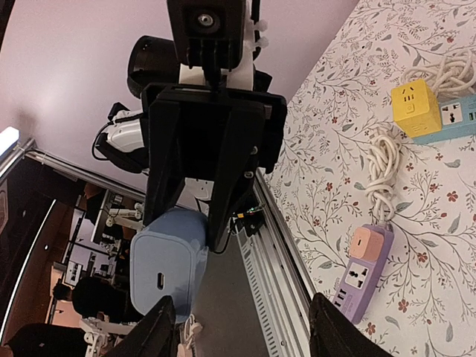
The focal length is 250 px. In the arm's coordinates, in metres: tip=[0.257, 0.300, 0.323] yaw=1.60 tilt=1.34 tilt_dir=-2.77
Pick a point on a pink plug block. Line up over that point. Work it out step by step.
Pink plug block: at (367, 242)
Going straight down, the gripper lands at: (441, 305)
Gap right in the picture ≈ -0.051 m
Gap up in the picture ≈ 0.111 m
Picture right, in the arm's axes = (cos(yaw), sin(yaw)) = (cos(1.60), sin(1.60)) = (-0.029, 1.000)
Picture up, in the arm's axes = (-sin(yaw), cos(yaw)) = (-1.000, -0.029)
Move = gap right × picture right + gap up × picture up = -0.051 × (-0.029, 1.000) + 0.111 × (-1.000, -0.029) = (-0.110, -0.054) m
Target = tip + move = (0.257, 0.300) + (-0.110, -0.054) = (0.147, 0.246) m
Length of the move = √((-0.110)² + (-0.054)²) = 0.123 m
Lined up before the move (within 0.02 m)? 0.123 ≥ 0.02, so no
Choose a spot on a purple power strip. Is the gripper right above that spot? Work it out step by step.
Purple power strip: at (354, 293)
Going straight down, the gripper lands at: (441, 305)
Gap right in the picture ≈ -0.114 m
Gap up in the picture ≈ 0.061 m
Picture right, in the arm's axes = (cos(yaw), sin(yaw)) = (cos(1.60), sin(1.60)) = (-0.029, 1.000)
Picture up, in the arm's axes = (-sin(yaw), cos(yaw)) = (-1.000, -0.029)
Move = gap right × picture right + gap up × picture up = -0.114 × (-0.029, 1.000) + 0.061 × (-1.000, -0.029) = (-0.058, -0.116) m
Target = tip + move = (0.257, 0.300) + (-0.058, -0.116) = (0.199, 0.184) m
Length of the move = √((-0.058)² + (-0.116)²) = 0.130 m
Lined up (within 0.02 m)? 0.130 ≥ 0.02, so no
